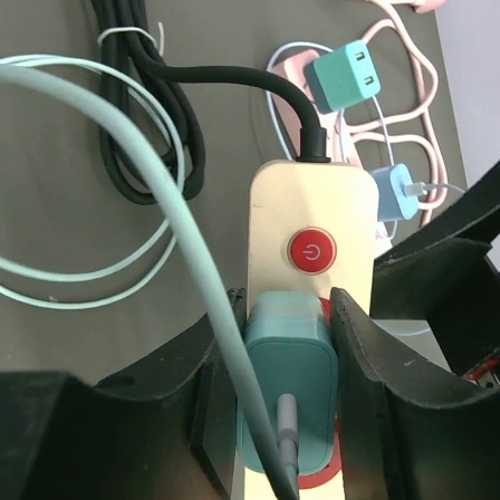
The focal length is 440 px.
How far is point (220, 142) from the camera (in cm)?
31.2
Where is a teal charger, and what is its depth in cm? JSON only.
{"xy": [287, 337], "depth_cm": 12.0}
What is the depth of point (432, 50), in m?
0.534
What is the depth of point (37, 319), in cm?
22.7
